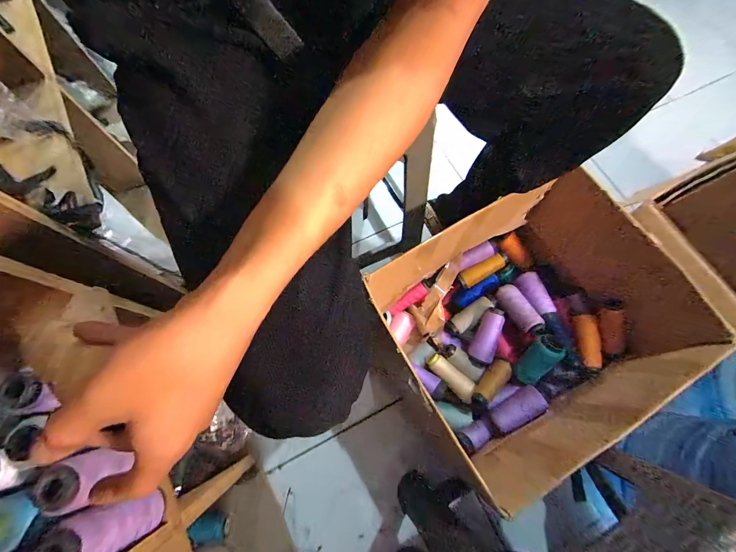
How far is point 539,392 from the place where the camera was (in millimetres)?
608

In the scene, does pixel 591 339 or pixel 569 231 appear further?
pixel 569 231

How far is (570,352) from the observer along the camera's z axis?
1.983 ft

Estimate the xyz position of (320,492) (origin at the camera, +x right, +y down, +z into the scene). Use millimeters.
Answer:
(-104, 469, 681)

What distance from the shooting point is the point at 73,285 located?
0.420m

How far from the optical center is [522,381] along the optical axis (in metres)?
0.642

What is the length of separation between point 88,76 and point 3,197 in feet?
2.243

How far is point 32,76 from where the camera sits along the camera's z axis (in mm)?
546

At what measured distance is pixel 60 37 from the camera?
0.784 metres

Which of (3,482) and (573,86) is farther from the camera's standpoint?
(573,86)

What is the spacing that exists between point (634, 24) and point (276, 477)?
96.8cm

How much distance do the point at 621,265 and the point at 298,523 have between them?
85.0 cm

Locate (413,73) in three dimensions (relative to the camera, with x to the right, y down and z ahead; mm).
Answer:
(28, -127, 197)

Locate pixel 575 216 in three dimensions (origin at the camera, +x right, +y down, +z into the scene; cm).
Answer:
(51.3, -14.6, 77.5)

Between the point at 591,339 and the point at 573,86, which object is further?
the point at 591,339

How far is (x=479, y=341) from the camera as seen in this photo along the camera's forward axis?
0.681m

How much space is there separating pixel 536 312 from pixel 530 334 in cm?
5.2

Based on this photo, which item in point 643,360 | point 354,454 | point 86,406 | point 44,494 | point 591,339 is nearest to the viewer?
point 86,406

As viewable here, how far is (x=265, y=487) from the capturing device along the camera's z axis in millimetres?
657

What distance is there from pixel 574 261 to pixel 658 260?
15.8 centimetres

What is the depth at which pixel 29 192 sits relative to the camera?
0.477m

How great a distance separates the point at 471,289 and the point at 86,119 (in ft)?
3.000

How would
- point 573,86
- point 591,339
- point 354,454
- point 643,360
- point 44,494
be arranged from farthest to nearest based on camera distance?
point 354,454
point 591,339
point 643,360
point 573,86
point 44,494
